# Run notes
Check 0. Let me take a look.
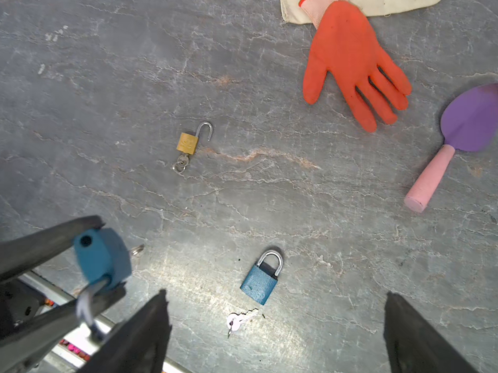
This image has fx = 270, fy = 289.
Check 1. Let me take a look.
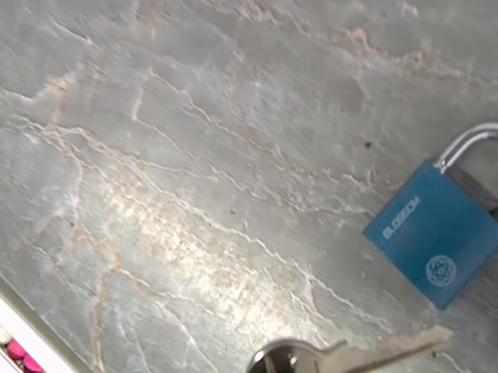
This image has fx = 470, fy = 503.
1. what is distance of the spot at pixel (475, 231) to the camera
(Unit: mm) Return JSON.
{"estimate_mm": 161}
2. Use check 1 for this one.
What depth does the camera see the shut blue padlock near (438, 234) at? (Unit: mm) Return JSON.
{"estimate_mm": 164}
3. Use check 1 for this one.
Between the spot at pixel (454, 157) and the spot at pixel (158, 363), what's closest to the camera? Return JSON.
{"estimate": "spot at pixel (454, 157)"}
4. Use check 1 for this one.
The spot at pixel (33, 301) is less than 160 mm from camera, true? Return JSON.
{"estimate": false}
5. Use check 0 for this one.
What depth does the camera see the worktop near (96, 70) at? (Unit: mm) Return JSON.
{"estimate_mm": 411}
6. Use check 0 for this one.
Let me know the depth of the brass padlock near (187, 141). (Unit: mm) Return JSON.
{"estimate_mm": 382}
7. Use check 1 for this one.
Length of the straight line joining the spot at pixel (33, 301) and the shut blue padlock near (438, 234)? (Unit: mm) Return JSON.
{"estimate_mm": 174}
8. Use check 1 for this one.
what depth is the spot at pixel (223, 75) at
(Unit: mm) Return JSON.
{"estimate_mm": 196}
